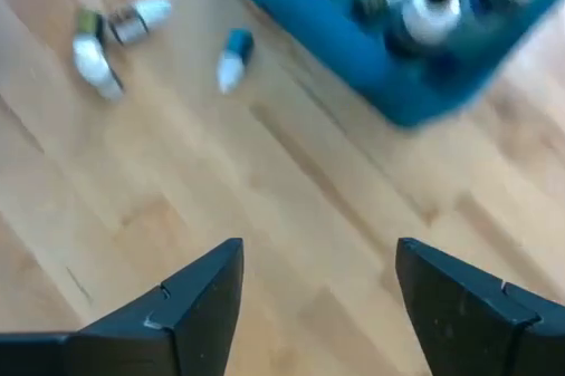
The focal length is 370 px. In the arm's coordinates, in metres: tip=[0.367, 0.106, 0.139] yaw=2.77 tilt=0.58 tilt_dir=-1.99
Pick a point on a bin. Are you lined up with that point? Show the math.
Bin: at (419, 52)
Going straight down, the gripper lands at: (302, 271)
Error right in the picture ~ 0.068 m
Error up in the picture ~ 0.128 m
Picture right, in the arm's axes = (cos(yaw), sin(yaw)) = (cos(2.77), sin(2.77)) = (-0.932, 0.363)
Picture up, in the arm's axes = (-sin(yaw), cos(yaw)) = (-0.363, -0.932)
Move = error right * picture right + error up * picture up = 0.068 * (-0.932, 0.363) + 0.128 * (-0.363, -0.932) = (-0.110, -0.095) m
New position = tip + move = (0.367, 0.106) + (-0.110, -0.095) = (0.257, 0.011) m
Distance to move = sqrt((-0.110)**2 + (-0.095)**2) = 0.145 m
Lined up (within 0.02 m)? 0.145 >= 0.02, so no
